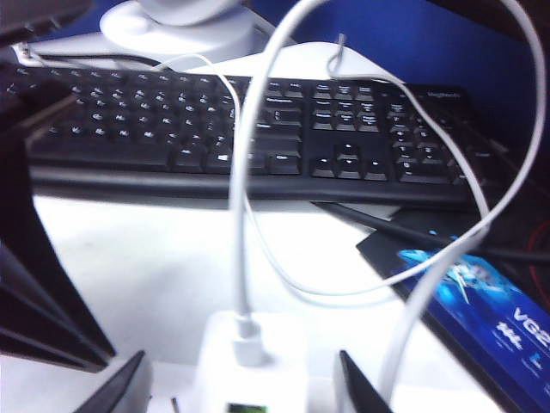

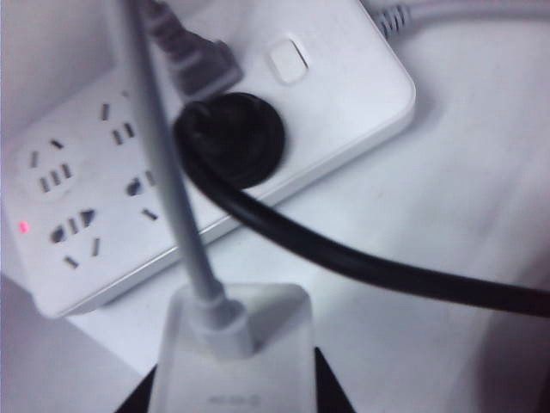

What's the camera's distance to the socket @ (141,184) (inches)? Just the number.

6.9

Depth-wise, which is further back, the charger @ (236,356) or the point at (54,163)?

point at (54,163)

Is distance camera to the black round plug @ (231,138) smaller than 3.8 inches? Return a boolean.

False

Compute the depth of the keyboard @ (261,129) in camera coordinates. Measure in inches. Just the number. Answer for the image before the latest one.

12.4

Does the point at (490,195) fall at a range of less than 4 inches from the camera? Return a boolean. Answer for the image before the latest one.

False

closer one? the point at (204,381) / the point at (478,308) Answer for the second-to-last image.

point at (204,381)

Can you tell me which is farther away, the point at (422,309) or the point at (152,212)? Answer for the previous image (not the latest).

point at (152,212)

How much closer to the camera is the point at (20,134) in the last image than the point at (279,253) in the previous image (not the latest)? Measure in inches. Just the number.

2.9

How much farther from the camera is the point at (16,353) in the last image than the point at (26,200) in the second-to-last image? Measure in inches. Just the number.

3.1

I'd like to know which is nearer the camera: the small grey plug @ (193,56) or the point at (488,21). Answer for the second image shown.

small grey plug @ (193,56)

